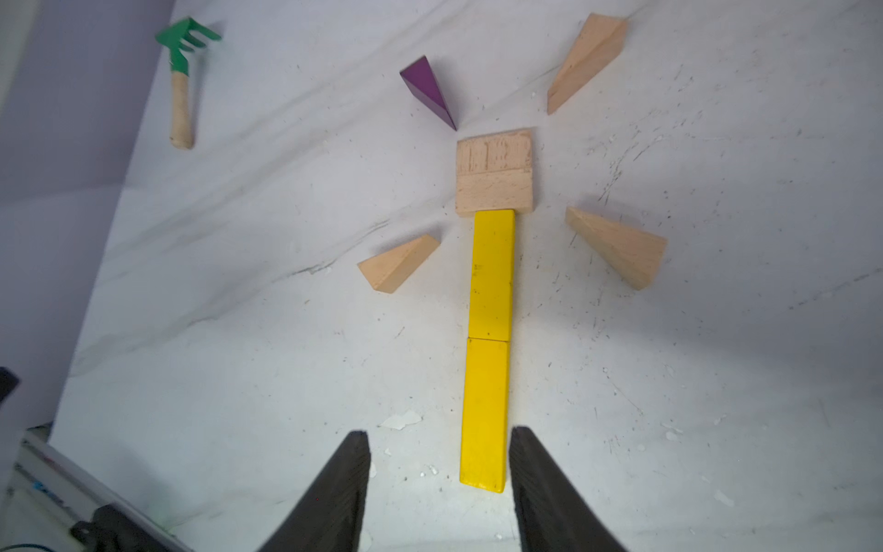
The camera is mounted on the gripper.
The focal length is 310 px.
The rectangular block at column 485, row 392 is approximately 3.1 centimetres in width.
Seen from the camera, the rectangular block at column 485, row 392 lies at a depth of 21.8 centimetres.
